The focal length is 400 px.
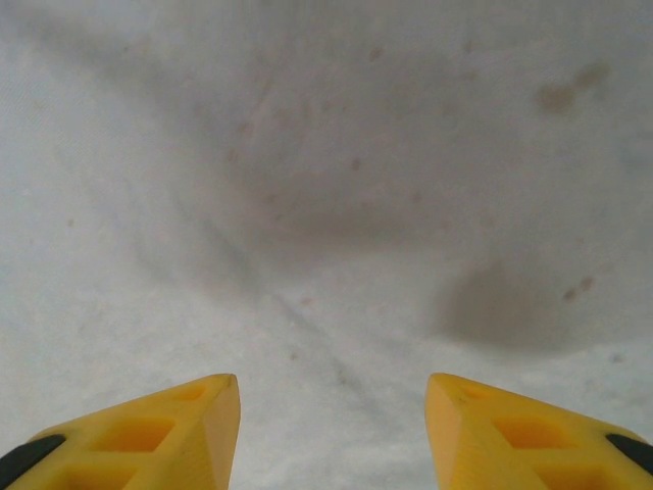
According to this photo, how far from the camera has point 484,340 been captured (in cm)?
10.4

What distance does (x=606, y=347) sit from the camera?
0.319ft

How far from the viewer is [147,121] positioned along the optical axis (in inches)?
4.01

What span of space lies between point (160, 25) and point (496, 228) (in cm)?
9.1

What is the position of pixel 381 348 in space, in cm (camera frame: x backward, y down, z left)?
(-11.3, 3.0, -1.4)

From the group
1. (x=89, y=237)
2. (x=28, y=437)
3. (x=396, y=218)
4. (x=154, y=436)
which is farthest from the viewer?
(x=28, y=437)

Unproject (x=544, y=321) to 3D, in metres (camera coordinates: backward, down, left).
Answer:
(-0.098, 0.020, -0.053)

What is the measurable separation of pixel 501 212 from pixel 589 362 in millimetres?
47

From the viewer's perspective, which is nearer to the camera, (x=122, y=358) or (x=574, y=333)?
(x=574, y=333)

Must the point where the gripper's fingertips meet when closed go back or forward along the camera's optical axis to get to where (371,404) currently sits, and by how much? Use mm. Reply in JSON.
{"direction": "forward", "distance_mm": 29}

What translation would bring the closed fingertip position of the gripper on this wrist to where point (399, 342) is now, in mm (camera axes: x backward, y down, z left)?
(-17, -7, -19)

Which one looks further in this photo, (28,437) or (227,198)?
(28,437)

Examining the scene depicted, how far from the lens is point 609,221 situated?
0.086 metres

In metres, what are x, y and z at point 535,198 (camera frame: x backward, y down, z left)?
(-0.088, -0.010, -0.045)

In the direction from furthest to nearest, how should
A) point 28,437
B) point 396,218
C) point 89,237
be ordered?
point 28,437 → point 89,237 → point 396,218

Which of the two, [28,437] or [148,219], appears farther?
[28,437]

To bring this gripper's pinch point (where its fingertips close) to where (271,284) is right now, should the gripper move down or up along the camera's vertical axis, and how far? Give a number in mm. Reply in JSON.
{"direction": "up", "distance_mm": 23}

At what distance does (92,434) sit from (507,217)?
9.1cm

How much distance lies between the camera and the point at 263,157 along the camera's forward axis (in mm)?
98

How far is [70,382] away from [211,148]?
117 millimetres

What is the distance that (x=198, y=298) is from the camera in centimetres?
12.1

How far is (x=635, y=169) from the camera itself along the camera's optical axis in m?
0.081

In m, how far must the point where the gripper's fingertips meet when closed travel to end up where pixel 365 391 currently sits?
0.031

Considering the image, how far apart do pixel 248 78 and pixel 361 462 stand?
4.84 inches

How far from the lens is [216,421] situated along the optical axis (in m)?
0.077

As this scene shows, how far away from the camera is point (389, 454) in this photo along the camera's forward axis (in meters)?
0.129

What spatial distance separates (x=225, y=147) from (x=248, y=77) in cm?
1.8
